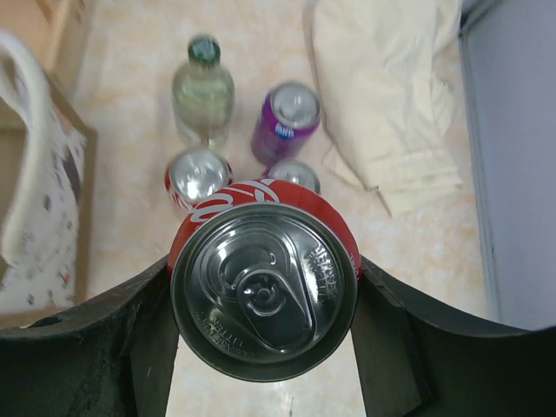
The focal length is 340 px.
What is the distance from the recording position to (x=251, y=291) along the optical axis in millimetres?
97

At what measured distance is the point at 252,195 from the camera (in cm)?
10.5

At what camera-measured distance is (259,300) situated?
3.81 inches

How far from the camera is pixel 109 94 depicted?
16.87 inches

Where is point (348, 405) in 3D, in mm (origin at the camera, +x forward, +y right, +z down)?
(405, 85, 233)

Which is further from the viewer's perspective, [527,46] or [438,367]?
[527,46]

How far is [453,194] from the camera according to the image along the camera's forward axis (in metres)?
0.504

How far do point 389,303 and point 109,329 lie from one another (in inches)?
2.80

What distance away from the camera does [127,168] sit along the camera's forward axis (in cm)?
41.2

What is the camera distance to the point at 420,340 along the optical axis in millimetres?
75

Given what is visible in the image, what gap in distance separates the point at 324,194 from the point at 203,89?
0.710ft

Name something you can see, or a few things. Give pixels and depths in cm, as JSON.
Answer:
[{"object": "red can", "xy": [265, 281], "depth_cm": 9.7}, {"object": "table", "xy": [130, 52], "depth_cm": 44.7}]

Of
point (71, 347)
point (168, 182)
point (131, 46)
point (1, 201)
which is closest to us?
point (71, 347)

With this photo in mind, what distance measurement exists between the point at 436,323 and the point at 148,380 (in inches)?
3.24

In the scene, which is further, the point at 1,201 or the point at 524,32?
the point at 524,32

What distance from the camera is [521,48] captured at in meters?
0.526

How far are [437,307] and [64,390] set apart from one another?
84mm

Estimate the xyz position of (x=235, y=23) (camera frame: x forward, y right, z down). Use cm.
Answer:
(49.2, -6.1, -27.5)
